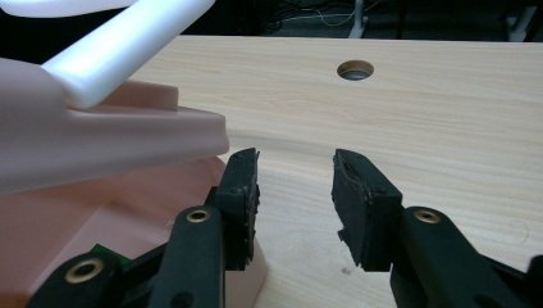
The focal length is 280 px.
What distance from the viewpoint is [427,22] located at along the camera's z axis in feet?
5.08

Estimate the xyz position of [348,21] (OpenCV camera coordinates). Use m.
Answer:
(0.483, -0.819, 1.717)

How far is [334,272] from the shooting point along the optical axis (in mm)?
223

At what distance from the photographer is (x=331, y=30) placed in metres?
1.69

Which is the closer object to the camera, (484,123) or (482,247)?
(482,247)

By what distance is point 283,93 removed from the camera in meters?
0.38

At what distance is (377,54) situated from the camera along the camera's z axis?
40.4 cm

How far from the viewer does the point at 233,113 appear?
1.228 feet

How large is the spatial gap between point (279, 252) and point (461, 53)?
35.7 centimetres

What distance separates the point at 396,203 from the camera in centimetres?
7.2

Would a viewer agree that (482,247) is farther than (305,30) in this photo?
No

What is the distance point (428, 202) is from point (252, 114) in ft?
0.73

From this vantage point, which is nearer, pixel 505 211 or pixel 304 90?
pixel 505 211

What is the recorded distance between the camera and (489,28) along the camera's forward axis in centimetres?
140.8

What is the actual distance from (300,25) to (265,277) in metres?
1.84

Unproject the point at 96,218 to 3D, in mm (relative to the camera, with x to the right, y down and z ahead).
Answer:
(-187, 70, 296)

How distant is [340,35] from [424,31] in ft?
1.47
